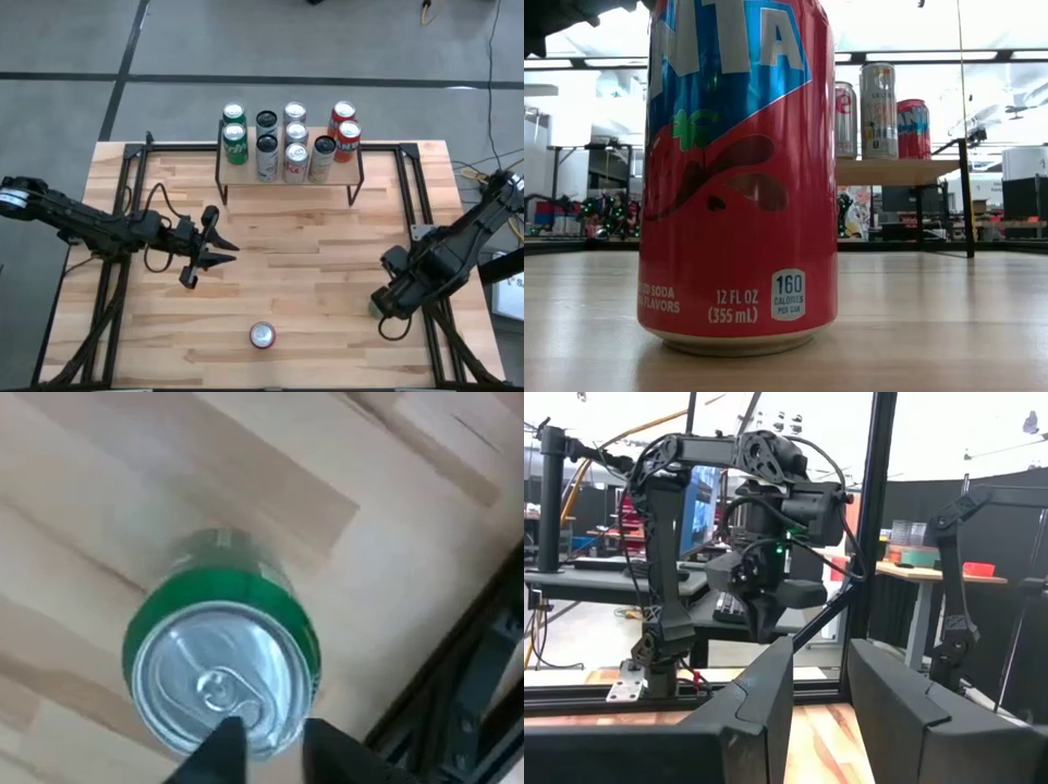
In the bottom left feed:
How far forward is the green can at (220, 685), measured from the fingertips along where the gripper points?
That'd be 1.7 inches.

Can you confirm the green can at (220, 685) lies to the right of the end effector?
no

